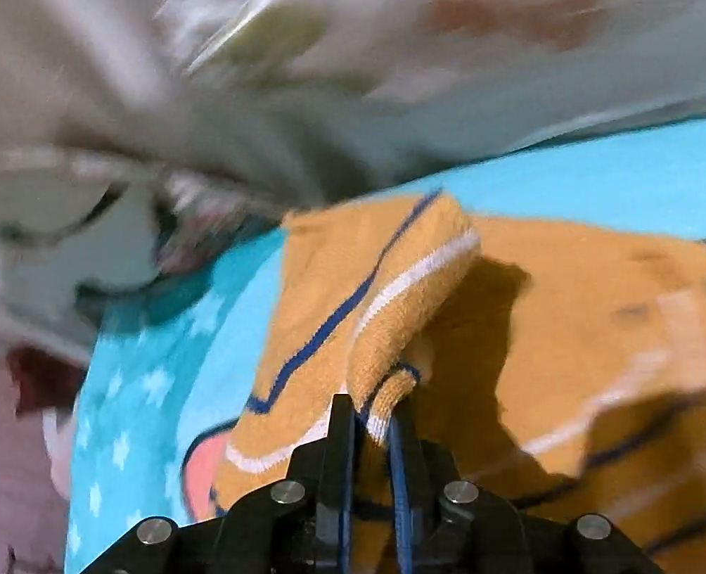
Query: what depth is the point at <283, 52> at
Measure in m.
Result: 0.205 m
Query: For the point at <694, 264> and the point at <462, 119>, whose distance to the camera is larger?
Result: The point at <462, 119>
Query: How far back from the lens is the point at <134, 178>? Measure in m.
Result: 0.346 m
